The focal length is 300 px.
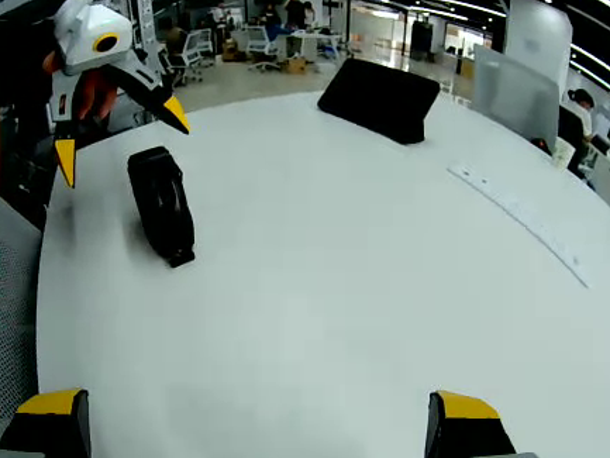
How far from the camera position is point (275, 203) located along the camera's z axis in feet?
1.085

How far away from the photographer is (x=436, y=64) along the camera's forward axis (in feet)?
14.872

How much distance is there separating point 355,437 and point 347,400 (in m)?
0.027

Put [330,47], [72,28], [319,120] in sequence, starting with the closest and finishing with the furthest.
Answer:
[72,28] < [319,120] < [330,47]

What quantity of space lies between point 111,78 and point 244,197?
0.211 m

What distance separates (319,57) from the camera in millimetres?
4067

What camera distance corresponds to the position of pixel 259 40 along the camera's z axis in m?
3.638

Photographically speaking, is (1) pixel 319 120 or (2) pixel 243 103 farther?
(2) pixel 243 103

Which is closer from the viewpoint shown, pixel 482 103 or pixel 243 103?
pixel 243 103

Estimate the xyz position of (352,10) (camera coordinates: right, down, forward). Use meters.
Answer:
(1.030, -3.897, 4.281)

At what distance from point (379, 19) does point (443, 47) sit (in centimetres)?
127.6

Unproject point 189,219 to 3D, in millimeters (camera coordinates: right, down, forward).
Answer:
(-103, -10, 254)

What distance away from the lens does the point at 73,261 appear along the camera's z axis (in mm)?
239

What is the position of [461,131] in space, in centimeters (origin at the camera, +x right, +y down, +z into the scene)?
(38.2, -23.3, 62.3)

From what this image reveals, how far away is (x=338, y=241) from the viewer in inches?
11.49

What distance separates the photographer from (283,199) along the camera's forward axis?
1.107 ft

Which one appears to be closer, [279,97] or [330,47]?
[279,97]

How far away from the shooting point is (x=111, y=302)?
211mm

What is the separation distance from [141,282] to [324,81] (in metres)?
3.685

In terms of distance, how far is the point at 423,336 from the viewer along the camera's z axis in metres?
0.217

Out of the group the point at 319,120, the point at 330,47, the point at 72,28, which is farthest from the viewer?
the point at 330,47

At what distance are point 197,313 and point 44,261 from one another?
0.670 ft

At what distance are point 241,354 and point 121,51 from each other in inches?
12.34
